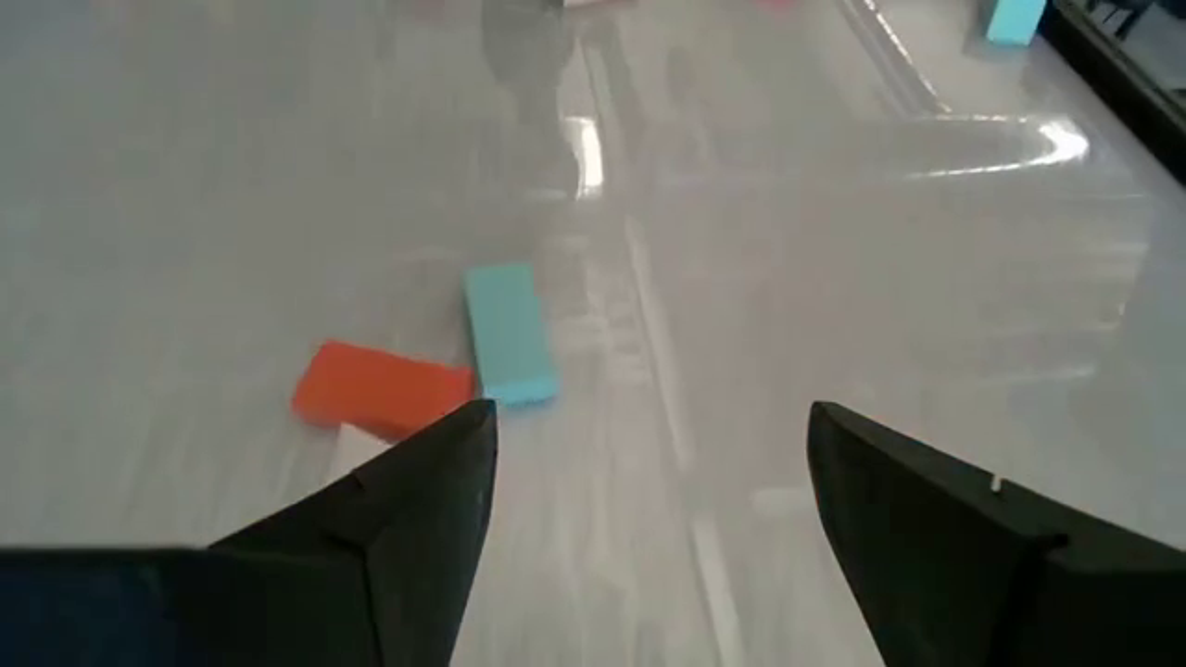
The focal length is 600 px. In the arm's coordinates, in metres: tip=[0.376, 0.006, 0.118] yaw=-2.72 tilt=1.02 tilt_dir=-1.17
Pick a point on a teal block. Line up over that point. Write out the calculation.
Teal block: pixel (516, 369)
Spot straight below the gripper: (606, 602)
Gap right in the picture ~ -0.036 m
Gap up in the picture ~ 0.081 m
Picture right, in the arm's axes = (cos(yaw), sin(yaw)) = (cos(-2.72), sin(-2.72)) = (-0.912, -0.409)
Picture up, in the arm's axes = (-sin(yaw), cos(yaw)) = (0.409, -0.912)
Move = gap right * picture right + gap up * picture up = -0.036 * (-0.912, -0.409) + 0.081 * (0.409, -0.912) = (0.066, -0.059) m
New position = tip + move = (0.376, 0.006) + (0.066, -0.059) = (0.442, -0.053) m
Distance to move = sqrt(0.066**2 + (-0.059)**2) = 0.089 m
Lined up already (within 0.02 m)? 0.089 >= 0.02, so no
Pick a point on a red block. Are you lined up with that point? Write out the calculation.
Red block: pixel (384, 391)
Spot straight below the gripper: (606, 602)
Gap right in the picture ~ -0.085 m
Gap up in the picture ~ 0.069 m
Picture right, in the arm's axes = (cos(yaw), sin(yaw)) = (cos(-2.72), sin(-2.72)) = (-0.912, -0.409)
Picture up, in the arm's axes = (-sin(yaw), cos(yaw)) = (0.409, -0.912)
Move = gap right * picture right + gap up * picture up = -0.085 * (-0.912, -0.409) + 0.069 * (0.409, -0.912) = (0.106, -0.028) m
New position = tip + move = (0.376, 0.006) + (0.106, -0.028) = (0.482, -0.022) m
Distance to move = sqrt(0.106**2 + (-0.028)**2) = 0.110 m
Lined up (within 0.02 m)? 0.110 >= 0.02, so no
